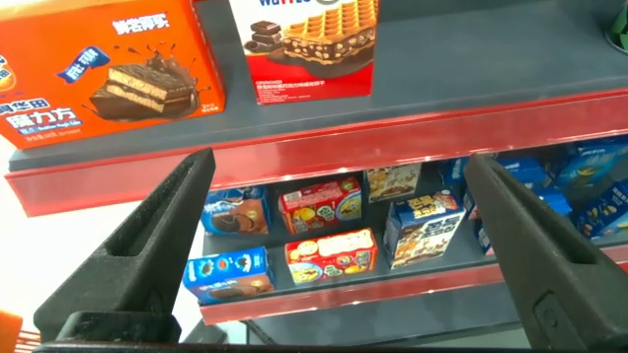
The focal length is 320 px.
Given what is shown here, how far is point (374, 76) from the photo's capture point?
0.274 meters

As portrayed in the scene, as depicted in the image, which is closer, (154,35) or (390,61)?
(154,35)

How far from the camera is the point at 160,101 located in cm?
24.5

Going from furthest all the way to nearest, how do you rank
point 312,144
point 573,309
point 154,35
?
point 312,144
point 154,35
point 573,309

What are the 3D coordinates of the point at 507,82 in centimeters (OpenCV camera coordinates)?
(15.7, -7.7, 26.1)

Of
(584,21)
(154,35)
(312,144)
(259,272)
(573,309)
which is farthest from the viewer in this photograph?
(259,272)

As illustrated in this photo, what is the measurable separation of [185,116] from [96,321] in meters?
0.218

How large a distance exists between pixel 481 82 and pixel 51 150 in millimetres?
349

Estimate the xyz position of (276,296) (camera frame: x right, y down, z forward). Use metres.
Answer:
(-0.062, 0.203, 0.543)

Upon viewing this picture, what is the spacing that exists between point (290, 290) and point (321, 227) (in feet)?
0.441

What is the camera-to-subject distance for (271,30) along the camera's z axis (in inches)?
8.43

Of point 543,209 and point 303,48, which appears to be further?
point 303,48

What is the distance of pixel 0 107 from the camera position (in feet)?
0.749

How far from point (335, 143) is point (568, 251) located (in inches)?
7.23

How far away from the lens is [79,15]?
19.1cm

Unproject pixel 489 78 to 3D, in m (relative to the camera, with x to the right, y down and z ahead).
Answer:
(0.144, -0.081, 0.265)

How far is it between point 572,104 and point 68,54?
36.9cm

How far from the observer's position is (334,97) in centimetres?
25.9

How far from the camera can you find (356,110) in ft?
0.824

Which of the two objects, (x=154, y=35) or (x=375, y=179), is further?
(x=375, y=179)

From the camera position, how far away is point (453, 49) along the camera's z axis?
291 millimetres

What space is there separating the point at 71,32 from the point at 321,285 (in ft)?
1.546

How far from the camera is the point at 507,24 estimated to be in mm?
311
